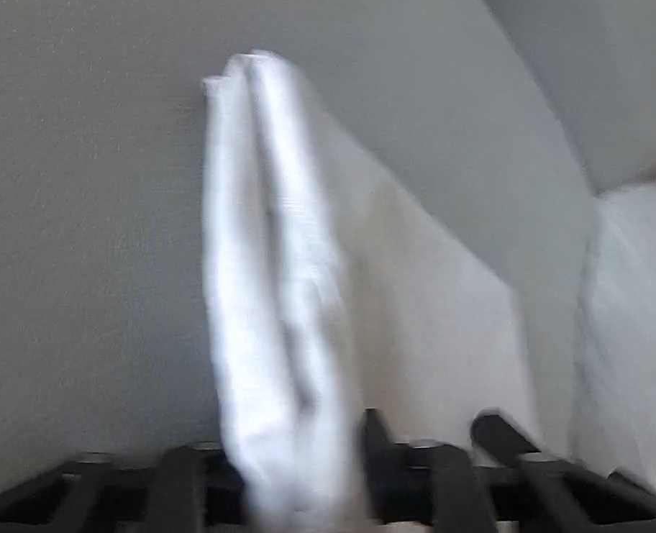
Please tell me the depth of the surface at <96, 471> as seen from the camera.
9 centimetres.

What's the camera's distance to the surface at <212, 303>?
13 centimetres.

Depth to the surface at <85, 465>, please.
9 centimetres.

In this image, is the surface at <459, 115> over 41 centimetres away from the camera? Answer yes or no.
No.

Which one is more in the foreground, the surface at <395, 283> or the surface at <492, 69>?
The surface at <395, 283>.

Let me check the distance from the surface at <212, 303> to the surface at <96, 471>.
5 centimetres.

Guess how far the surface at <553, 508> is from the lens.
7 centimetres.

